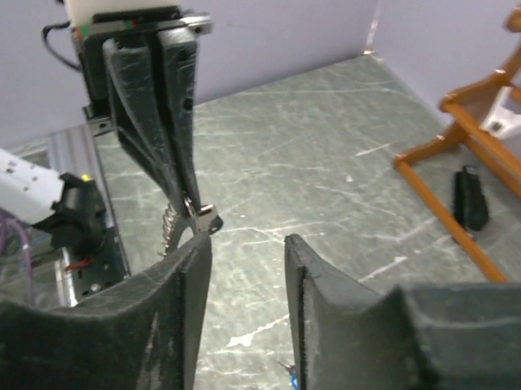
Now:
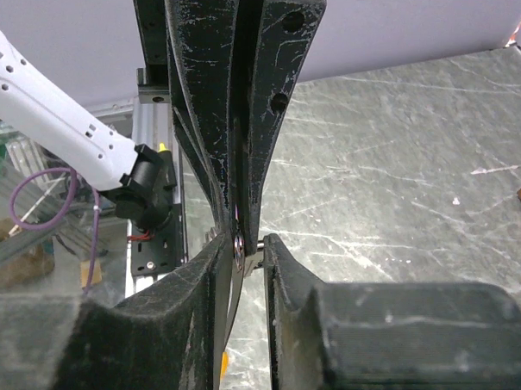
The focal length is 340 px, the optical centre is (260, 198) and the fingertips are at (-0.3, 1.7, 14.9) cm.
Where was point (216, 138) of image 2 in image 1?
[155, 135]
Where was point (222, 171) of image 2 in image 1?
[164, 156]
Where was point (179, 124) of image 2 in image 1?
[124, 137]
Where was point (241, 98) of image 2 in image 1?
[164, 106]
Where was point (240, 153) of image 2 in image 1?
[172, 142]
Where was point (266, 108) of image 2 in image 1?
[181, 109]
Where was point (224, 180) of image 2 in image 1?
[167, 162]
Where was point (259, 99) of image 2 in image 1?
[175, 104]
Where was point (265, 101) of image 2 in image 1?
[178, 104]
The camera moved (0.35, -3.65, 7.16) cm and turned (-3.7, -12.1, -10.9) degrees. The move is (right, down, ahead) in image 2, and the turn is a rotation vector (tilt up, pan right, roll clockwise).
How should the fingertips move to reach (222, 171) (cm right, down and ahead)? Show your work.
Same point in image 1: (164, 156)
Lens distortion: small
Without the rotation = (164, 156) rotated by (3.7, 12.1, 10.9) degrees = (249, 125)
Shift in y = 125 - 171 = -46 px
Pixels from centre = 125 - 198 = -73 px
Depth = (focal length · move down - pixels from centre · move ahead) / shift = (340 · (-3.65) - (-73) · 7.16) / (-46) = (-1241 - (-522.68)) / (-46) = -718.32 / (-46) = 15.6 cm
Right of the camera = (x - centre x) · depth / focal length = (222 - 260) · 15.6 / 340 = -1.7 cm
Down from the camera = (y - centre y) · depth / focal length = (171 - 198) · 15.6 / 340 = -1.2 cm
Offset = (right, down, depth) - fingertips = (-1.7, -1.2, 15.6) - (-0.3, 1.7, 14.9) = (-1.4, -2.9, 0.7) cm
Would the fingertips close on that exact spot? no
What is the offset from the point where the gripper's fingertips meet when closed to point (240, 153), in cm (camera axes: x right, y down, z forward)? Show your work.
Same point in image 1: (172, 142)
Lens distortion: small
Without the rotation = (172, 142) rotated by (3.7, 12.1, 10.9) degrees = (259, 112)
Shift in y = 112 - 153 = -41 px
Pixels from centre = 112 - 198 = -86 px
Depth = (focal length · move down - pixels from centre · move ahead) / shift = (340 · (-3.65) - (-86) · 7.16) / (-41) = (-1241 - (-615.76)) / (-41) = -625.24 / (-41) = 15.2 cm
Right of the camera = (x - centre x) · depth / focal length = (240 - 260) · 15.2 / 340 = -0.9 cm
Down from the camera = (y - centre y) · depth / focal length = (153 - 198) · 15.2 / 340 = -2.0 cm
Offset = (right, down, depth) - fingertips = (-0.9, -2.0, 15.2) - (-0.3, 1.7, 14.9) = (-0.6, -3.7, 0.3) cm
Would the fingertips close on that exact spot? no
